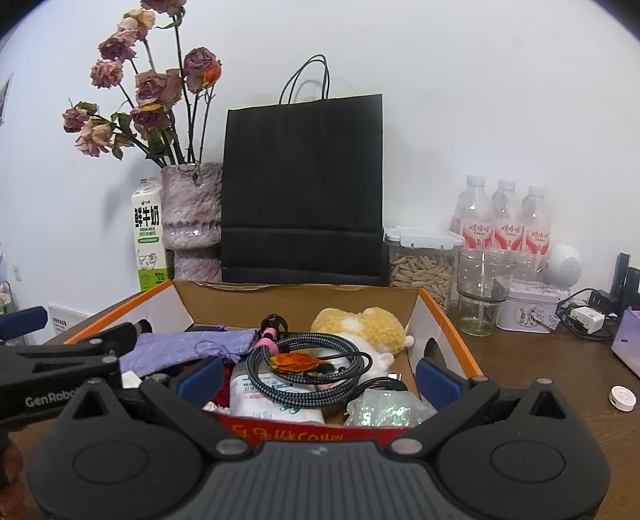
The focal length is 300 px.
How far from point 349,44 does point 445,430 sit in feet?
2.019

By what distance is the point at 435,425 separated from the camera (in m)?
0.063

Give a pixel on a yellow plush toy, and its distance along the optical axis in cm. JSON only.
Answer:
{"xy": [360, 326], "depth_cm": 29.0}

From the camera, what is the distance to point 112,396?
0.066 m

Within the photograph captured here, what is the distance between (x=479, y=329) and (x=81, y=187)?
106.3 centimetres

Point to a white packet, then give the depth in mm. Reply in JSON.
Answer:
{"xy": [260, 395], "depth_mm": 195}

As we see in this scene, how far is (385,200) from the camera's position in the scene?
50.8cm

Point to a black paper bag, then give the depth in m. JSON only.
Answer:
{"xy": [303, 187], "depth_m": 0.423}

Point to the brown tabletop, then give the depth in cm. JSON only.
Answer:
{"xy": [539, 360], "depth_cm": 30.3}

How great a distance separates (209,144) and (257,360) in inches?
19.98

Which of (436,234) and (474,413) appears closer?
(474,413)

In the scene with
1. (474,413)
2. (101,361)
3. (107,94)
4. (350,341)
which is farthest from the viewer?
(107,94)

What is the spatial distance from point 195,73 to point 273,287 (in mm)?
344

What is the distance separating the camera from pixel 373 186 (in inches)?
15.36

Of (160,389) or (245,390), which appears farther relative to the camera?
(245,390)

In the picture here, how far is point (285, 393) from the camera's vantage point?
0.188 m

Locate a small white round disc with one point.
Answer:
[622,398]

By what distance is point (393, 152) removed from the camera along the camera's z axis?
1.568 feet

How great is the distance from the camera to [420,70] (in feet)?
1.356

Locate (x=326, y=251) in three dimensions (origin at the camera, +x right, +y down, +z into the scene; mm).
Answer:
(8, -57, 440)

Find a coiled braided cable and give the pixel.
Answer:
[303,399]

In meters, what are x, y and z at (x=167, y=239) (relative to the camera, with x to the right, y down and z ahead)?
(-0.275, -0.089, 0.478)

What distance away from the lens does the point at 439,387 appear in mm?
107
